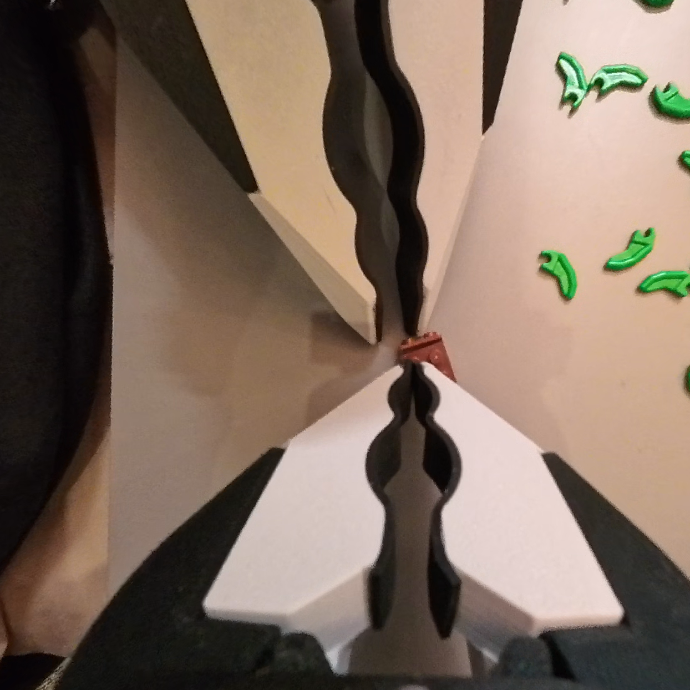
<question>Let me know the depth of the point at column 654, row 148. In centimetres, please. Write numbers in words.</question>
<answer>Fifteen centimetres</answer>
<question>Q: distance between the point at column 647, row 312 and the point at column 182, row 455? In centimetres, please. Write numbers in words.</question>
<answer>Eighteen centimetres</answer>
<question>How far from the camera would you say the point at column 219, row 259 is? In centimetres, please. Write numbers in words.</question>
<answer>Eighteen centimetres</answer>
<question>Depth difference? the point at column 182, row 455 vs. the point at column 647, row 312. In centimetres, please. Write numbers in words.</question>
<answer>Three centimetres</answer>
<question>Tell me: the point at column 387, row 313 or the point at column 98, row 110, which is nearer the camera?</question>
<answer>The point at column 387, row 313</answer>
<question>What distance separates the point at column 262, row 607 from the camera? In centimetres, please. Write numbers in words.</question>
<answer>Six centimetres</answer>
